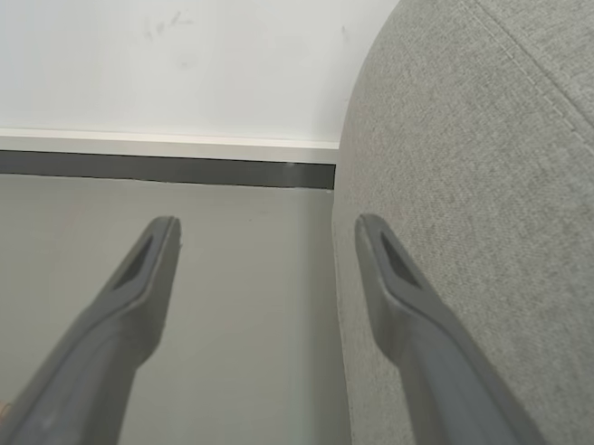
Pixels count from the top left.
Behind the point at (559, 279), at a greater camera distance, sits the point at (399, 8), by 0.156 meters.
The distance from the camera to the point at (221, 28) is 0.420 meters.
The camera is separated from the point at (312, 234) by 0.510 meters.
The depth of the point at (402, 304) is 0.082 meters.
The camera depth at the point at (388, 272) is 0.090 meters.
The point at (382, 405) sits 0.194 meters from the camera.
The 3D distance between the point at (402, 304) and the point at (399, 8) comes to 0.236 meters.
